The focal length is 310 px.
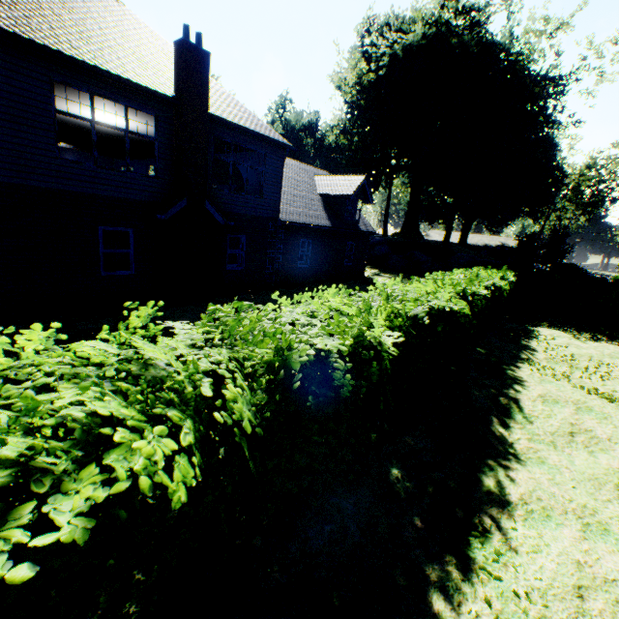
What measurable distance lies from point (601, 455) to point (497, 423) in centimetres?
186

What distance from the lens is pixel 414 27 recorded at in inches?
1355

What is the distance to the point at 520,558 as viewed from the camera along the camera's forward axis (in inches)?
154

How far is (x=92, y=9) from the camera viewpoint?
1082 cm

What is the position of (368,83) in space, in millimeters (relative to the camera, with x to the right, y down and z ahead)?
(7663, -29096, 39875)

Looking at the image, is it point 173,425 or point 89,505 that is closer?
point 89,505

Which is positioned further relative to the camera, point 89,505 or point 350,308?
point 350,308

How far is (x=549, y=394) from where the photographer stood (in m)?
7.98

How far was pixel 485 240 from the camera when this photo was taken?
6444cm

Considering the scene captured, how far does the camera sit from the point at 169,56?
12.5 meters

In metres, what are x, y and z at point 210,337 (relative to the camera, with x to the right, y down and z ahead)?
(-1.03, 0.29, 3.23)

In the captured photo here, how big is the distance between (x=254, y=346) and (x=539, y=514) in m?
4.99

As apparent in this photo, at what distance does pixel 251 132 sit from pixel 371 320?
1160 cm

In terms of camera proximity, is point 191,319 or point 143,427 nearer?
point 143,427

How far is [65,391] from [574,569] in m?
5.84

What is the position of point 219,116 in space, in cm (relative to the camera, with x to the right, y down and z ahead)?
(-346, -738, 1184)

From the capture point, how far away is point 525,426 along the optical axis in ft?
22.2

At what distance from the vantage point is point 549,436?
6.54 metres

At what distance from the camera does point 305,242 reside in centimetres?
1836

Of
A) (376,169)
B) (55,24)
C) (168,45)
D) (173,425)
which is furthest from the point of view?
(376,169)

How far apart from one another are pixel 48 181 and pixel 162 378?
9672mm

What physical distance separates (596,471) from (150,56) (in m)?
17.5

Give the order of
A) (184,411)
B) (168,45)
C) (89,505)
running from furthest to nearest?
(168,45) > (184,411) > (89,505)
